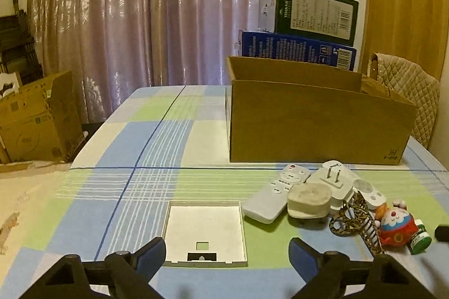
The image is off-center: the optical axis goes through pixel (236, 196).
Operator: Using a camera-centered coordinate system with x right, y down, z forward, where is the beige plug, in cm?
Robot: [8.7, 1.9, 24.0]
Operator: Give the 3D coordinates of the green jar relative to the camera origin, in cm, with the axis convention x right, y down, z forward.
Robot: [23.0, 6.5, 20.6]
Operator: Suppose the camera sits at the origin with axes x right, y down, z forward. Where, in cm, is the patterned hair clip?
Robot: [15.7, 4.5, 25.4]
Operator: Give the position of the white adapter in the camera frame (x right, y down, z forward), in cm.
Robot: [13.5, -0.4, 28.3]
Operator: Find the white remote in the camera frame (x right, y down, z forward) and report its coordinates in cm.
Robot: [5.6, 1.2, 28.0]
